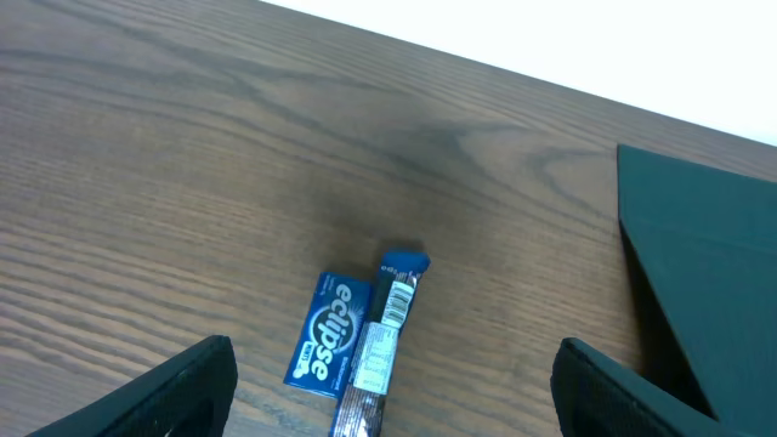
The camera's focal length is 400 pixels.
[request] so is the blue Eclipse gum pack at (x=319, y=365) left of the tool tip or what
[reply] Yes
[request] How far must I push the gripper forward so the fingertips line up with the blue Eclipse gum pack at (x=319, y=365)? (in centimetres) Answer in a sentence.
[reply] The axial distance from the jaws to the blue Eclipse gum pack at (x=319, y=365) is 11.2 centimetres.
